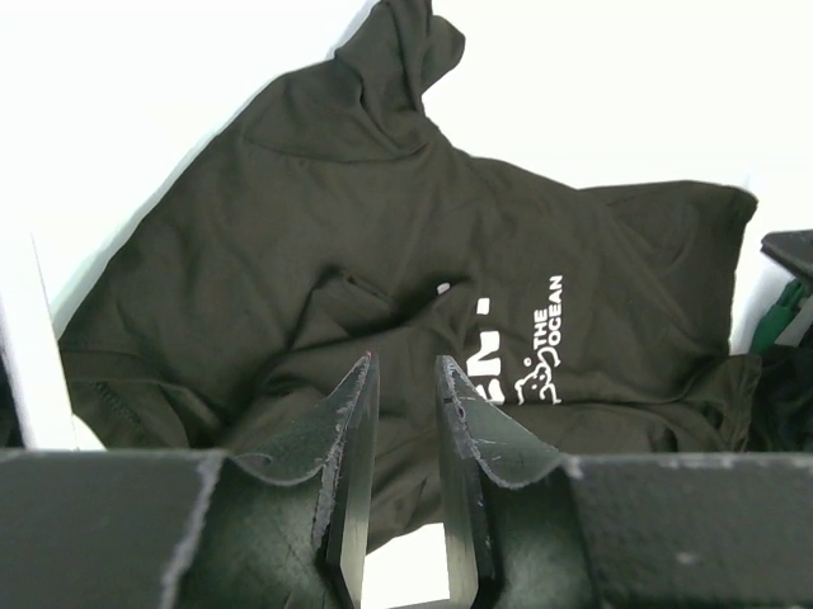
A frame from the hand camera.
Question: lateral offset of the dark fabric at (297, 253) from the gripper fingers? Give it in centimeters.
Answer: Left: 6.7 centimeters.

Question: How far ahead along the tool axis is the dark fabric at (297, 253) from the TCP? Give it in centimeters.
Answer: About 14.1 centimeters.

